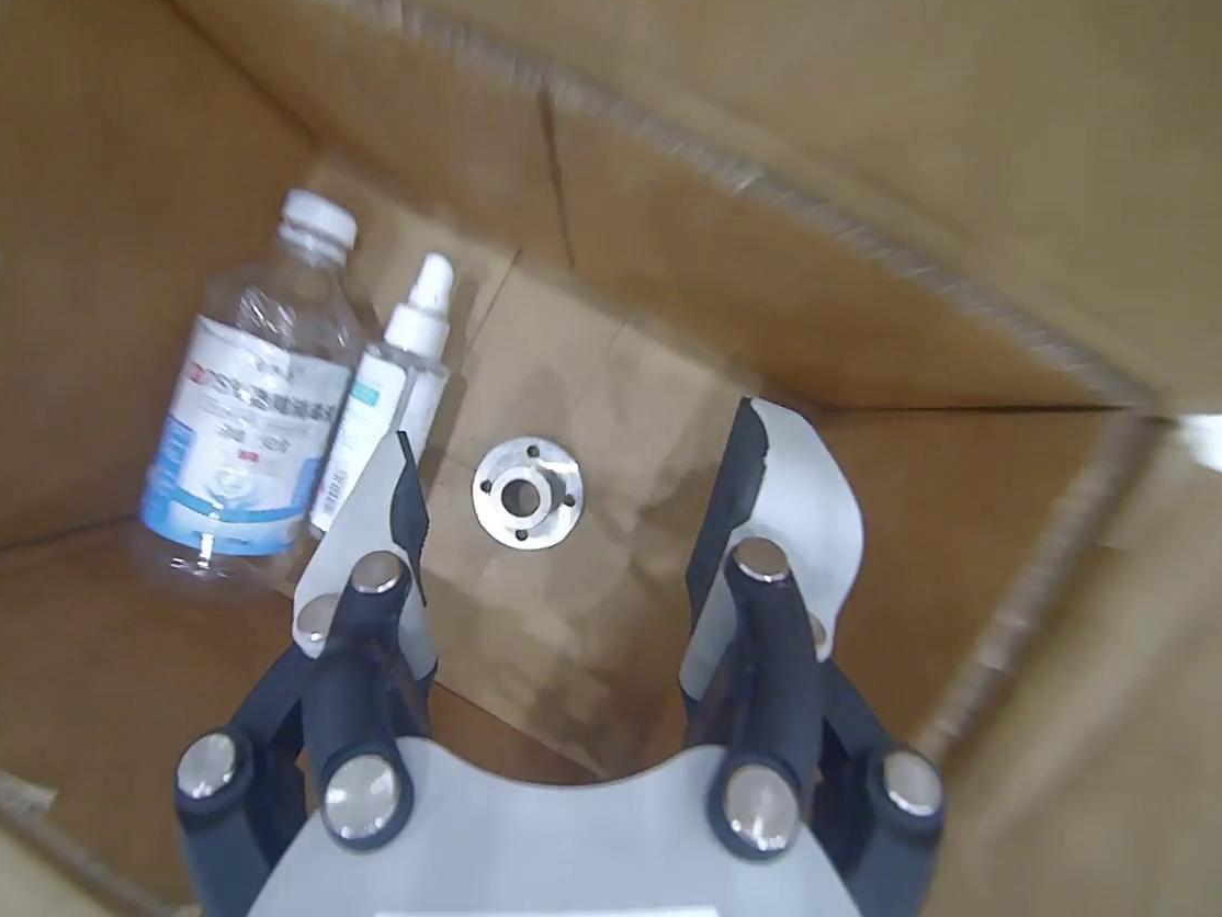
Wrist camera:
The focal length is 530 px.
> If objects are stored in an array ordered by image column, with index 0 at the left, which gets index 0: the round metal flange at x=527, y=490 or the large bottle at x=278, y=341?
The large bottle
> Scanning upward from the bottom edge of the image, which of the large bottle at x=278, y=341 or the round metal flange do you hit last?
The large bottle
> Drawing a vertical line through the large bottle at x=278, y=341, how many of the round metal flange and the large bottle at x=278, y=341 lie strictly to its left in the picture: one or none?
None
